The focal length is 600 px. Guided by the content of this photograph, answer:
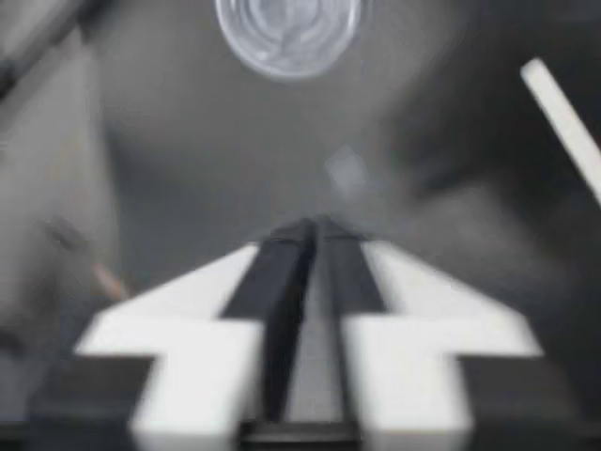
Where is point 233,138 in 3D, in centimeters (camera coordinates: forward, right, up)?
(40.4, -4.3, 6.4)

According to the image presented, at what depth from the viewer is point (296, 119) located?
369 millimetres

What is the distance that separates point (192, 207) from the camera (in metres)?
0.41

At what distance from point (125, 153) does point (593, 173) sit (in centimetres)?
36.2

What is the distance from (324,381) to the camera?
0.30 metres

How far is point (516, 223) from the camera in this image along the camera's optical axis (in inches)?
10.33

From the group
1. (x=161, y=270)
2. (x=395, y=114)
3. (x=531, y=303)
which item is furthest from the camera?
(x=161, y=270)

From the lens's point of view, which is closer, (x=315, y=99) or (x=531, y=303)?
(x=531, y=303)

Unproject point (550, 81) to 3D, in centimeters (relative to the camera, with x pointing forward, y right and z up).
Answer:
(27.1, 11.5, 6.9)

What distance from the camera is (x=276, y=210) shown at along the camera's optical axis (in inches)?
14.17

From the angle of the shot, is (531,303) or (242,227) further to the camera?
(242,227)

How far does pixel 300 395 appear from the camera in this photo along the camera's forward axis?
307 millimetres

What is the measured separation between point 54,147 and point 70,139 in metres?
0.03

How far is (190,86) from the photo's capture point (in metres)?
0.46

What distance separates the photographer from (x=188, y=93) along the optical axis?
45.4 cm

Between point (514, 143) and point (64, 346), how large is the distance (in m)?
0.36

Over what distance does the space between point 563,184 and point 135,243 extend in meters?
0.30

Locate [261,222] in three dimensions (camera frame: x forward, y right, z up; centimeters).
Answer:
(36.6, -2.2, 0.7)

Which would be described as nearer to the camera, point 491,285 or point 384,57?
point 491,285

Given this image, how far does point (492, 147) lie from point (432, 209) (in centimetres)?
4.0

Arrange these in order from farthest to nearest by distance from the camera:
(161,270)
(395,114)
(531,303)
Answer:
(161,270)
(395,114)
(531,303)

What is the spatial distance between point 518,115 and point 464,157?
0.101ft

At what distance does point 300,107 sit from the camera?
0.37m
